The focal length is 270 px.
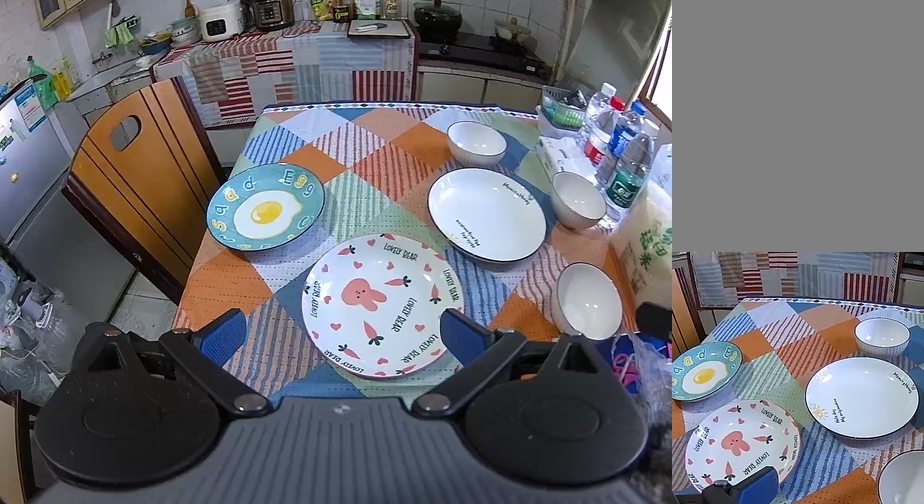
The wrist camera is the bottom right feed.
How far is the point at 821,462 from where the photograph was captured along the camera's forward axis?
0.410 meters

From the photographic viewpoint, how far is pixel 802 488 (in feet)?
1.247

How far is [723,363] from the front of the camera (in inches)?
25.07

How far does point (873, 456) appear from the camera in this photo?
1.319 feet

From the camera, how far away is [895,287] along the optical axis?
4.507 feet

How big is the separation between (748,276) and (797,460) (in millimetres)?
1498

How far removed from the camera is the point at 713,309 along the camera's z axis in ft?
6.183

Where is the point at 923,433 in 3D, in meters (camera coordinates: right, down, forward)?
(0.207, 0.092, 0.416)

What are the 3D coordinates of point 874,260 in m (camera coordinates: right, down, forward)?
(0.369, -0.629, 1.323)

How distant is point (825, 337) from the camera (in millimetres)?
664

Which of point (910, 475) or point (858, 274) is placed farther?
point (858, 274)

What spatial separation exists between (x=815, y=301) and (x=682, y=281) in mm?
449

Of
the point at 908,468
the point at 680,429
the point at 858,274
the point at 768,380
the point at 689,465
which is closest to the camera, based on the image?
the point at 908,468

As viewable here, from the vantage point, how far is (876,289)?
1429 millimetres

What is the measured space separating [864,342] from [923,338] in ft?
0.638

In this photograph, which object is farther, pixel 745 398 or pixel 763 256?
pixel 763 256

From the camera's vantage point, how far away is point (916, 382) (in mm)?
511

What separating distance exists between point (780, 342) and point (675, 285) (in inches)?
17.51

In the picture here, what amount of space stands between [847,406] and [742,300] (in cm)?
59.7

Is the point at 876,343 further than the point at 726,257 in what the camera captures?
No

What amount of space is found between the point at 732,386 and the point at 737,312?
339 millimetres

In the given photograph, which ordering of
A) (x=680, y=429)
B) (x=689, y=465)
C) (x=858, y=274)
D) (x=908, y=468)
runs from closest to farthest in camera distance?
(x=908, y=468), (x=689, y=465), (x=680, y=429), (x=858, y=274)

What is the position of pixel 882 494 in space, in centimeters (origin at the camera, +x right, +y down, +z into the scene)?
(10.0, 14.3, 30.4)
